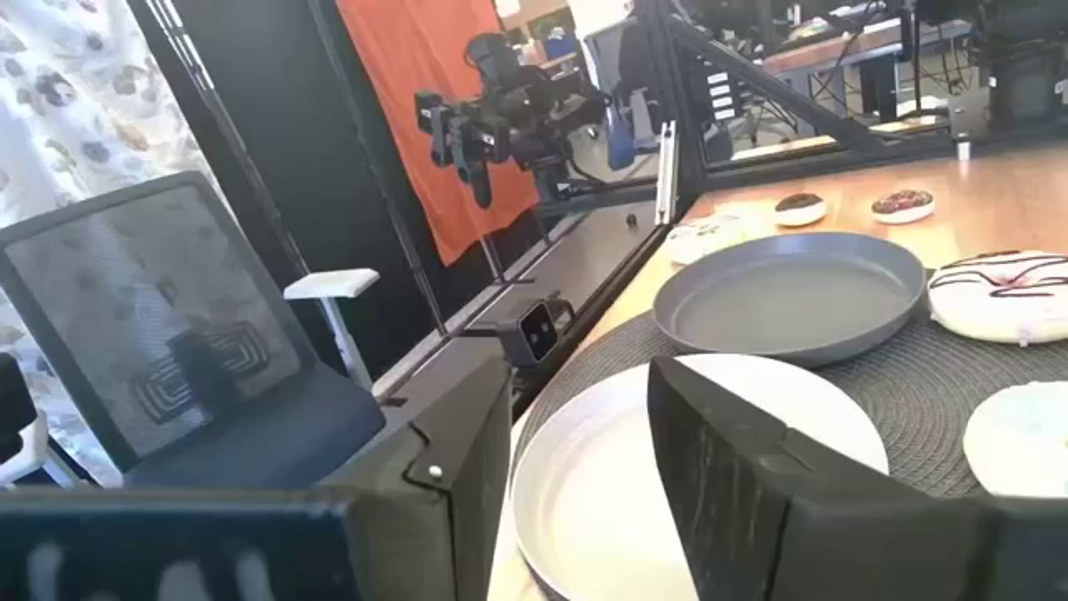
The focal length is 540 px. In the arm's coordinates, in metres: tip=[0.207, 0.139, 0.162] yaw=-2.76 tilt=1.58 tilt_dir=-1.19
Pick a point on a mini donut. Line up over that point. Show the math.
Mini donut: at (998, 291)
Spot straight below the gripper: below the image
Offset right in the image ≈ 0.234 m
Offset up in the image ≈ 0.205 m
Image right, in the arm's axes = (cos(yaw), sin(yaw)) = (cos(-2.76), sin(-2.76)) = (-0.928, -0.372)
Image up, in the arm's axes = (-sin(yaw), cos(yaw)) = (0.372, -0.928)
Move = offset right * image right + offset up * image up = 0.234 * (-0.928, -0.372) + 0.205 * (0.372, -0.928) = (-0.141, -0.277) m
New position = tip + move = (0.207, 0.139) + (-0.141, -0.277) = (0.066, -0.138) m
Length of the move = sqrt((-0.141)^2 + (-0.277)^2) = 0.311 m
Already lined up (within 0.02 m)? 0.311 >= 0.02, so no
